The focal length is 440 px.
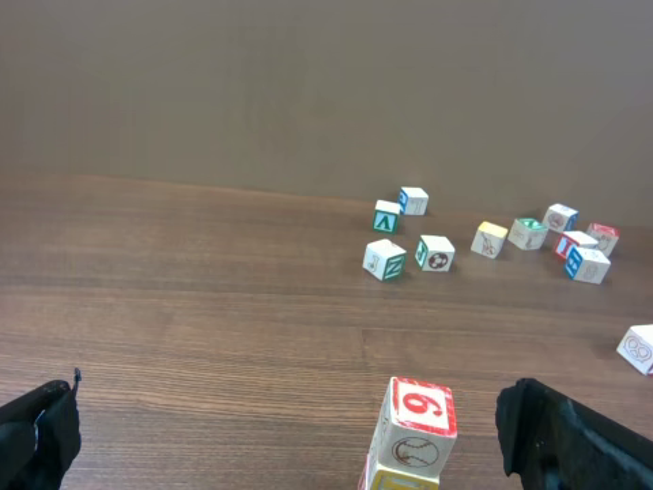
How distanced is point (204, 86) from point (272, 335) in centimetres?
34.7

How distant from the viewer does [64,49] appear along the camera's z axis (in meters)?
0.513

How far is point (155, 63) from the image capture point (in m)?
0.529

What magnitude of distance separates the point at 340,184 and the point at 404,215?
99mm

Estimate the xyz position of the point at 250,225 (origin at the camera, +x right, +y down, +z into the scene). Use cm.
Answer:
(-9.2, -2.4, 52.9)

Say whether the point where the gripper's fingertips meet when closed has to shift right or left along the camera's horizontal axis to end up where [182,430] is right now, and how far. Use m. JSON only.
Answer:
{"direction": "left", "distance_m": 0.085}

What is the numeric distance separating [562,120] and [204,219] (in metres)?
0.486

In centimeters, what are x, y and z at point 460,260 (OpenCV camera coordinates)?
(15.5, 1.8, 52.5)

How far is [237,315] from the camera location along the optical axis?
38.2cm

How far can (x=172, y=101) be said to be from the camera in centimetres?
55.4

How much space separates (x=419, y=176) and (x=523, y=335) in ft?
0.928

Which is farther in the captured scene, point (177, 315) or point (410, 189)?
point (410, 189)

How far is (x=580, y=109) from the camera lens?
0.599 metres

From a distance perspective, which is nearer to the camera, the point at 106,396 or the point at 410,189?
the point at 106,396

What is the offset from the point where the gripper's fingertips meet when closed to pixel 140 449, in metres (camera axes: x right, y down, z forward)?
(-0.105, 0.090, 0.164)

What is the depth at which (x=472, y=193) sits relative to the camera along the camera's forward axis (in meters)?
0.650

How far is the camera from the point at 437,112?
58.6cm

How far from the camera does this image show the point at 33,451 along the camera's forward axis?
0.250ft

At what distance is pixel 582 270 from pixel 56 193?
2.081ft

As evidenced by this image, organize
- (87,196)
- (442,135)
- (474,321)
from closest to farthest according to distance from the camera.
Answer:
(474,321) < (87,196) < (442,135)

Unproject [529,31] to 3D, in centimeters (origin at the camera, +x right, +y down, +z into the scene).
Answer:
(24.4, -25.7, 54.5)

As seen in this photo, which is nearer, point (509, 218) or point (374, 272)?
point (374, 272)

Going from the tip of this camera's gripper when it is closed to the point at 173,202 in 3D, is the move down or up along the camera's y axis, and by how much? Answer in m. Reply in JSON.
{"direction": "up", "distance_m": 0.089}

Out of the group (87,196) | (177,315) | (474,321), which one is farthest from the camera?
(87,196)

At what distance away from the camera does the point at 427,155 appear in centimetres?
61.6

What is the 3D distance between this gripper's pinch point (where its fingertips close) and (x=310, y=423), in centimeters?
21.9

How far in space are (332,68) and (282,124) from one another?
0.308 feet
